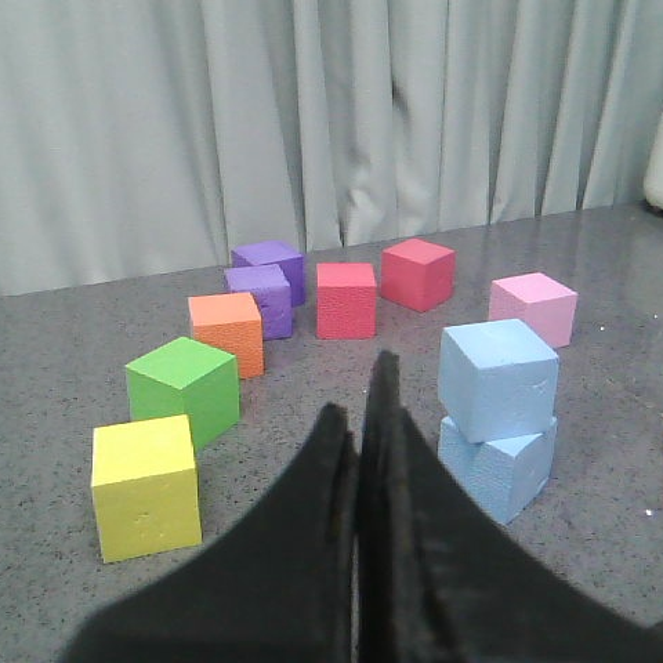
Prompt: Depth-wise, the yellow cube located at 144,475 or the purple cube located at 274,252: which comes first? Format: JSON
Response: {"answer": "yellow cube"}

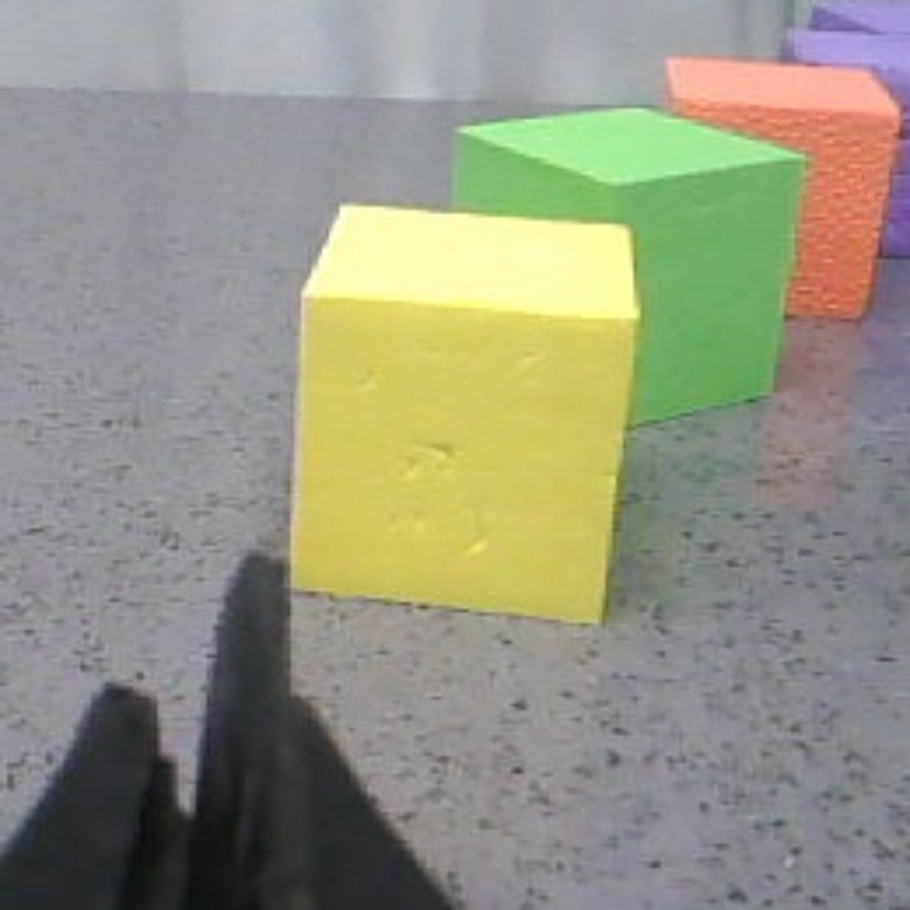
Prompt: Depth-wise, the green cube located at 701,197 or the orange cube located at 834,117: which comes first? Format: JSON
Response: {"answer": "green cube"}

